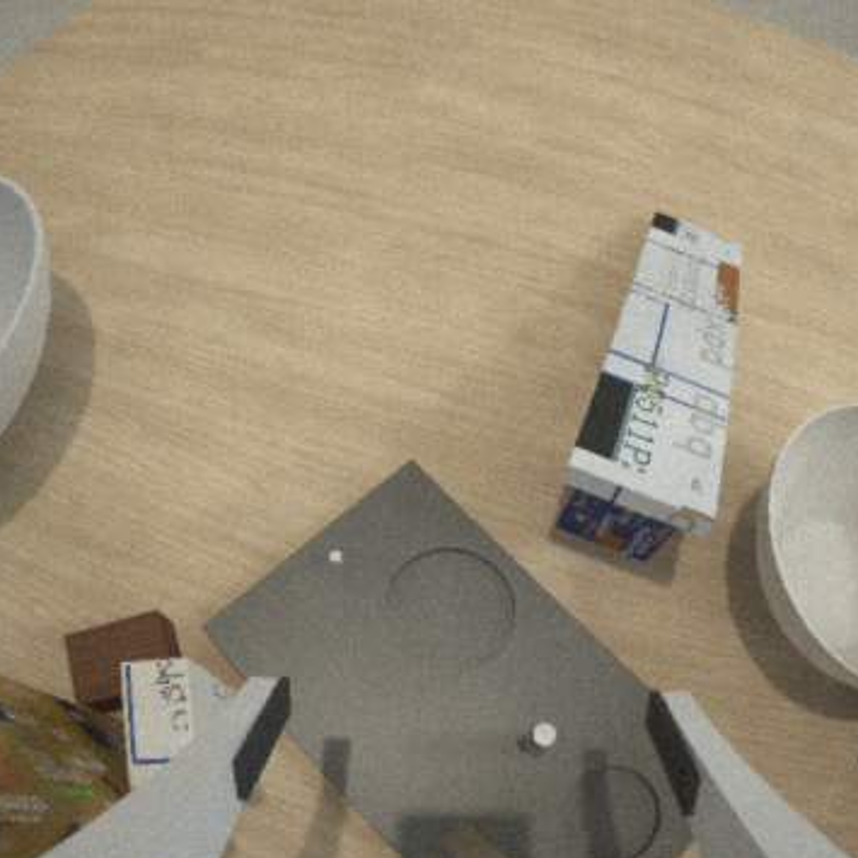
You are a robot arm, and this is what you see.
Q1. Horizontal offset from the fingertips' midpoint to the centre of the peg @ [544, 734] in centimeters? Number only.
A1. 2.9

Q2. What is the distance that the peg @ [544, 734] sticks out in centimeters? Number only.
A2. 3.5

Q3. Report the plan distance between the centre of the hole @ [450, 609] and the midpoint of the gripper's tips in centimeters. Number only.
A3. 5.0

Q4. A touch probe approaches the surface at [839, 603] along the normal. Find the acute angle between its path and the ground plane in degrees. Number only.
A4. 90

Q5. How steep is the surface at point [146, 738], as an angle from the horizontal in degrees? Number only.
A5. 0

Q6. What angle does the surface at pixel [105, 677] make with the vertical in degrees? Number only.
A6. 90

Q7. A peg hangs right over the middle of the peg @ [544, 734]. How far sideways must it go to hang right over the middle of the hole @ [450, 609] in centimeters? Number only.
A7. 5.8

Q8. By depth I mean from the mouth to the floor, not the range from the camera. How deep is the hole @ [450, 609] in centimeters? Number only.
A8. 0.4

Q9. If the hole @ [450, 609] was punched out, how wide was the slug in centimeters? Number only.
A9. 4.9

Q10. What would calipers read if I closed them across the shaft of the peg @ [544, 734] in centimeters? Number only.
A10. 0.7

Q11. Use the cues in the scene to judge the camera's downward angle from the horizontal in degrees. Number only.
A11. 60

